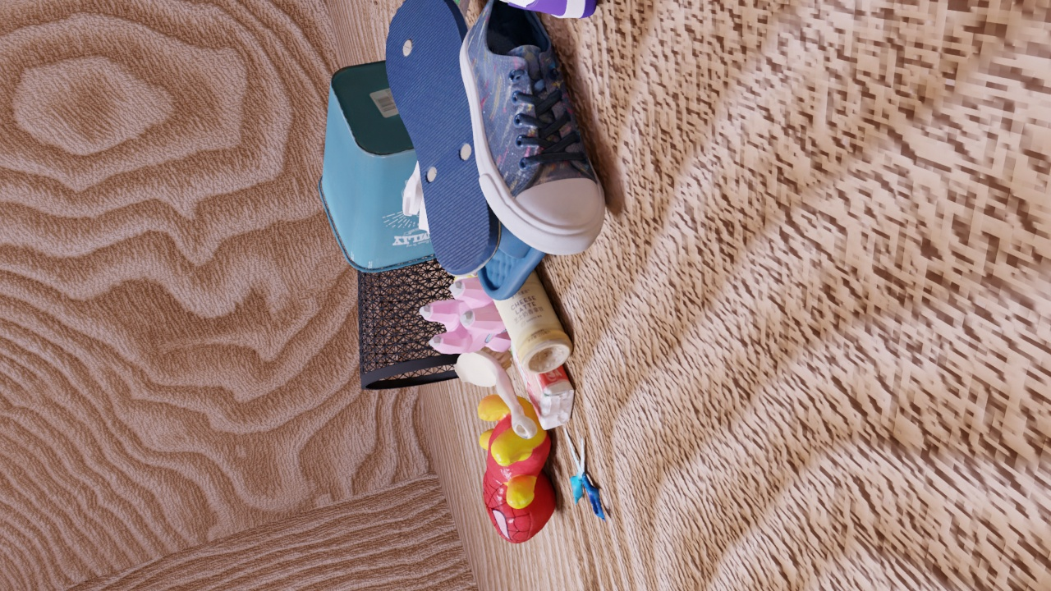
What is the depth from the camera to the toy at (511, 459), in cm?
101.0
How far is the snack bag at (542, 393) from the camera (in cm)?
85.4
